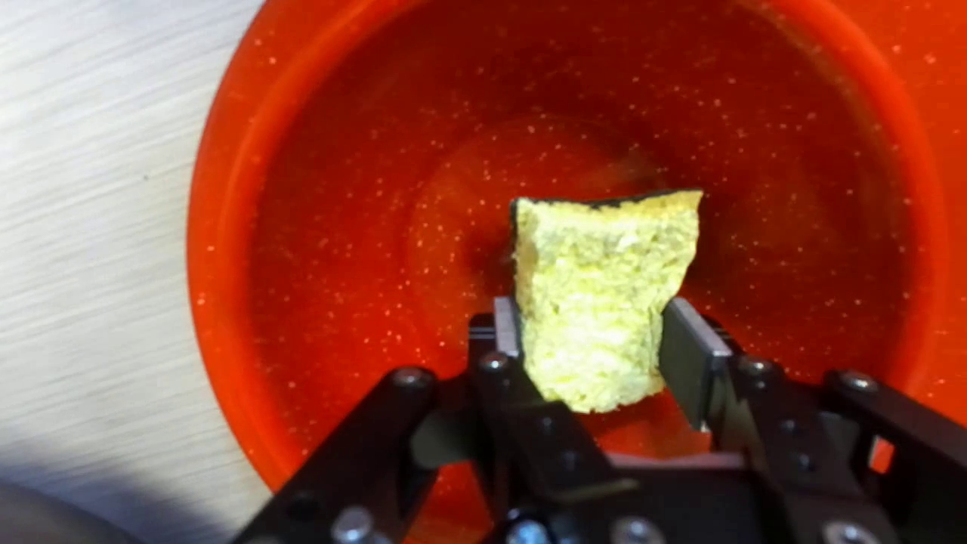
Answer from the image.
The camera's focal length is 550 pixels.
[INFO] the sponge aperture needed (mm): 42
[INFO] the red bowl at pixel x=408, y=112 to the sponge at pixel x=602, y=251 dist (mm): 67
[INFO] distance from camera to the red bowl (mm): 156
